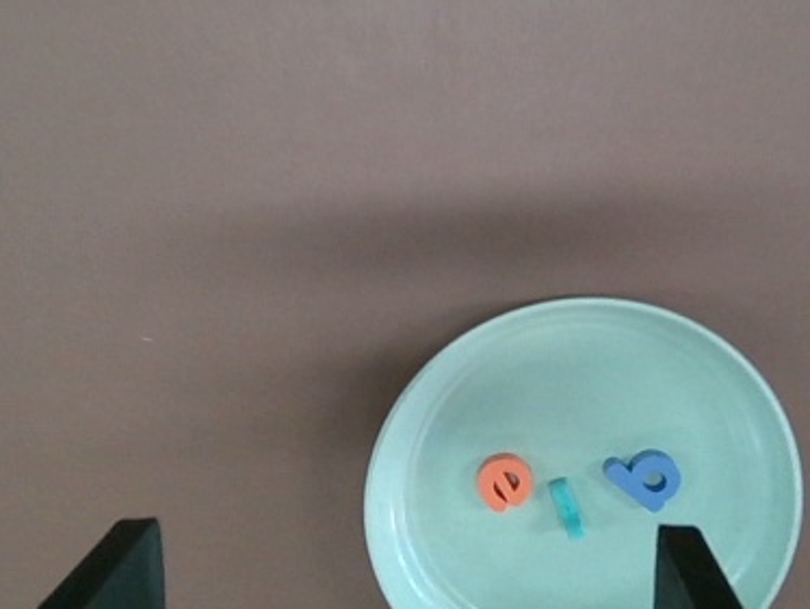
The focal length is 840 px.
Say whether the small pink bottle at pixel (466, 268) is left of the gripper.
There isn't a small pink bottle in this view.
